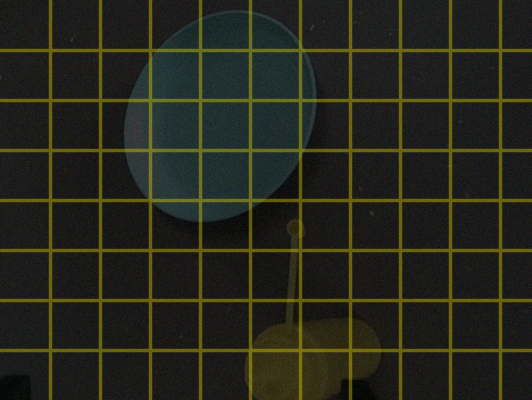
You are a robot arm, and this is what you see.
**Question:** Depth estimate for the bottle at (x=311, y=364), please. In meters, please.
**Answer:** Looks like 0.278 metres.

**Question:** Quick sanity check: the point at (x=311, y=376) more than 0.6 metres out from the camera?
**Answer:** no

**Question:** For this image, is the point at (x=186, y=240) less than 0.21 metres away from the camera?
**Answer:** no

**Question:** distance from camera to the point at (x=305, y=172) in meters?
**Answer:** Depth: 0.457 metres.

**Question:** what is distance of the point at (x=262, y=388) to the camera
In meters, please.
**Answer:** That's 0.277 metres.

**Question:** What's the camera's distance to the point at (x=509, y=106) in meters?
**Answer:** Somewhere near 0.401 metres.

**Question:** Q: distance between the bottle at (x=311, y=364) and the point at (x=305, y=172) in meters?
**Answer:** Straight line: 0.210 metres.

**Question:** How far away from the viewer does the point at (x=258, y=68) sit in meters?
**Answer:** Around 0.485 metres.

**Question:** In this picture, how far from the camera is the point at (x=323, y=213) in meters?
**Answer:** The point at (x=323, y=213) sits about 0.443 metres away.

